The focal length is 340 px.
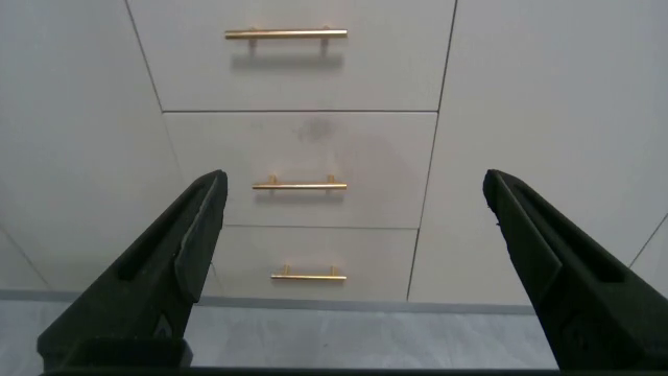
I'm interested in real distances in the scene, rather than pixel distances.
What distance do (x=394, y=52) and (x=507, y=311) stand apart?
662mm

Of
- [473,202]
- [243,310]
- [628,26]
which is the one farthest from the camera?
[243,310]

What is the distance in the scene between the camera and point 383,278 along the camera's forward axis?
2.295 feet

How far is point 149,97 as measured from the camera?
1.578 ft

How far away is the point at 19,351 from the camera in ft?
2.526

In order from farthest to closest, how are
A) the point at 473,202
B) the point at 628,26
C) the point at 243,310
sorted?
the point at 243,310, the point at 473,202, the point at 628,26

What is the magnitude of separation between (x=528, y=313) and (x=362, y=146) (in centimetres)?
60.4

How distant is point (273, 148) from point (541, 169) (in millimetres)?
415

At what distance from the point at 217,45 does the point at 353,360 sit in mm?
651

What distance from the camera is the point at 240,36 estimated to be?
1.338 feet

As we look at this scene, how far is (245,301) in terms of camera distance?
82.0 centimetres

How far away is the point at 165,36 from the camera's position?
0.427 meters

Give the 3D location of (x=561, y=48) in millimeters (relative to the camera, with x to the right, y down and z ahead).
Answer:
(281, -170, 414)

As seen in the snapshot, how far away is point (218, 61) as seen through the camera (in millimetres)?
444

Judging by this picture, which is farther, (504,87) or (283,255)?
(283,255)

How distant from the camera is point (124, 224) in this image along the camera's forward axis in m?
0.643

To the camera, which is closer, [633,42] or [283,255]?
[633,42]

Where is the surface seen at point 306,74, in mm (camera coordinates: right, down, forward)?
(-34, -148, 450)

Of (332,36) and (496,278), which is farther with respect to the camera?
(496,278)

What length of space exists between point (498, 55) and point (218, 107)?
37.8cm

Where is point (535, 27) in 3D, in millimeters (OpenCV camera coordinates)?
(242, -189, 402)

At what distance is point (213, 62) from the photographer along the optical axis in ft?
1.461

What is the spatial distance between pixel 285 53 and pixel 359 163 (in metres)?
0.195
